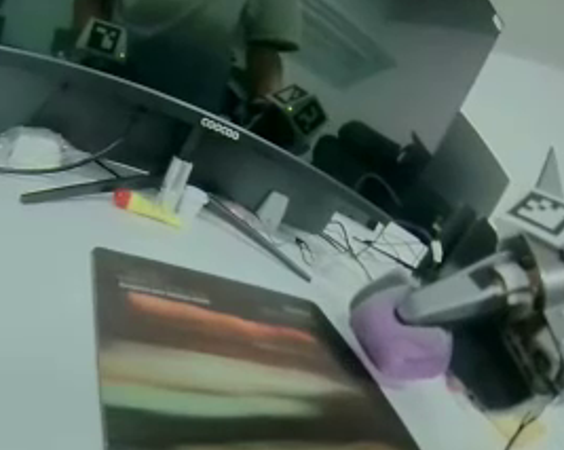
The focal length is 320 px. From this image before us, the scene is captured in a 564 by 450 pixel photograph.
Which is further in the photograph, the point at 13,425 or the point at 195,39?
the point at 195,39

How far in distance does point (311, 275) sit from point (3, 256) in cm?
36.6

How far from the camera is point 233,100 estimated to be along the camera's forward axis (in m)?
0.336

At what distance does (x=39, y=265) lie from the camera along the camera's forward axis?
15.7 centimetres

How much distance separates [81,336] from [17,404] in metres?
0.053

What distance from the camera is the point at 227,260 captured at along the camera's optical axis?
1.061ft

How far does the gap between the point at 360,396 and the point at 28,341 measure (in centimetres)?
23.6

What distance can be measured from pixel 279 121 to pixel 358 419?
296mm

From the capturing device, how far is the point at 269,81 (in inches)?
13.60

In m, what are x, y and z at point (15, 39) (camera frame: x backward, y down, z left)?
(-0.206, -0.180, 0.199)

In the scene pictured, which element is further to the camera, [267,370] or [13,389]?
[267,370]

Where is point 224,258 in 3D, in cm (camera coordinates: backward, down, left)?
(-32.6, 3.3, 5.6)

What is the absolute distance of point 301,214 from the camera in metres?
0.589

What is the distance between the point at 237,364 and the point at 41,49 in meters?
0.302

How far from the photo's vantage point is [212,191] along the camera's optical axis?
49.0 centimetres

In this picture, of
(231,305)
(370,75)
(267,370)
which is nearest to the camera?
(267,370)

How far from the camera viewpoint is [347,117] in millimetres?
412

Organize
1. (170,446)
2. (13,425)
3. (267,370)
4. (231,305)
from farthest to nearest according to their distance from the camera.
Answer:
(231,305) → (267,370) → (170,446) → (13,425)

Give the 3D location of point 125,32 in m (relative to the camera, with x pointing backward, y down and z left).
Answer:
(-0.256, -0.179, 0.118)

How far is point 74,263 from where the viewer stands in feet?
0.590

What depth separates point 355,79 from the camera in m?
0.394

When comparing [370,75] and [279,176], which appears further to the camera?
[279,176]

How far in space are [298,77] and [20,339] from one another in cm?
35.4
